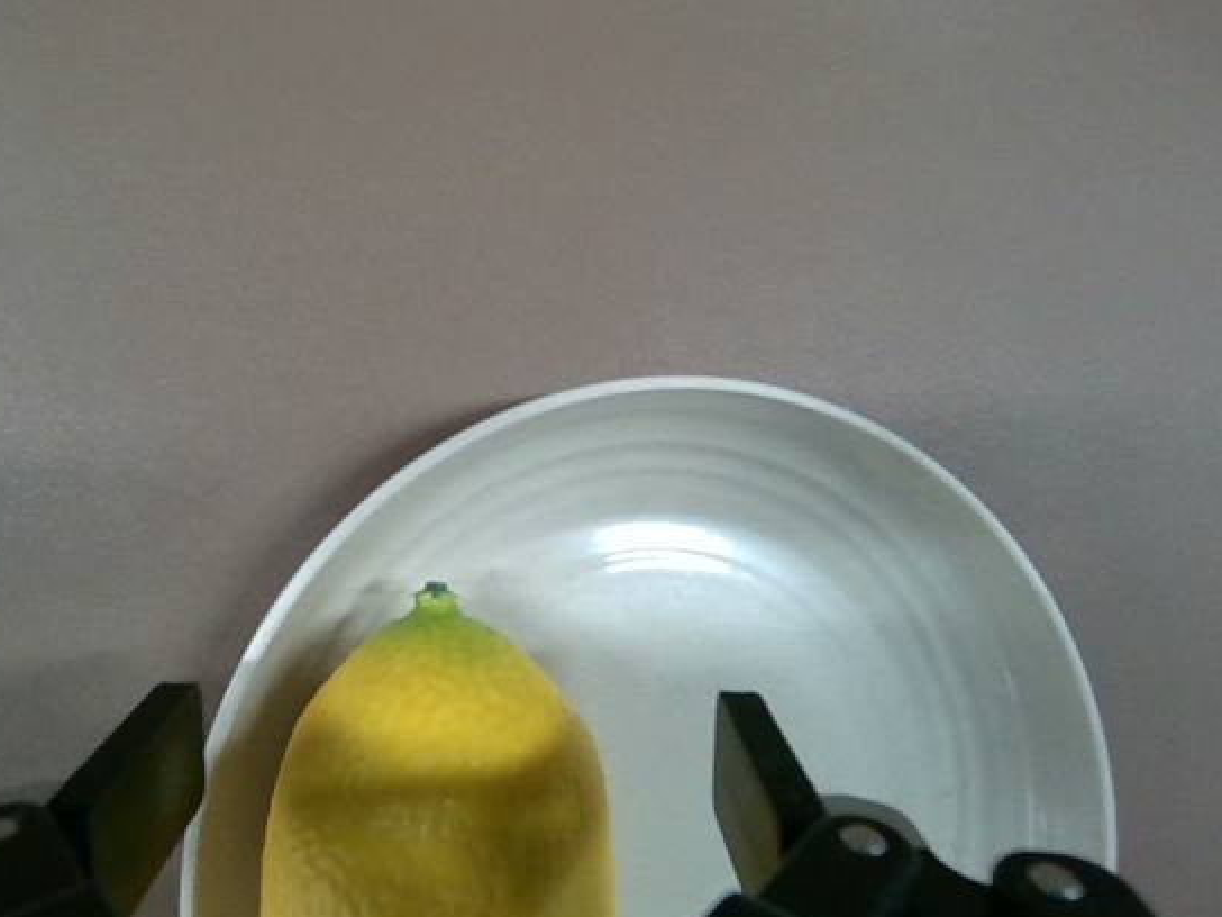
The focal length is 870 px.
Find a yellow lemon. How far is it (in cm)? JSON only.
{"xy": [441, 796], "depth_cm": 13.4}
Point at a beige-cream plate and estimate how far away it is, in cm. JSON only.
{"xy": [825, 574], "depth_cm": 19.9}
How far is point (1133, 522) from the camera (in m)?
0.226
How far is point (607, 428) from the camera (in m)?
0.183
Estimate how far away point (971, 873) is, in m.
0.195
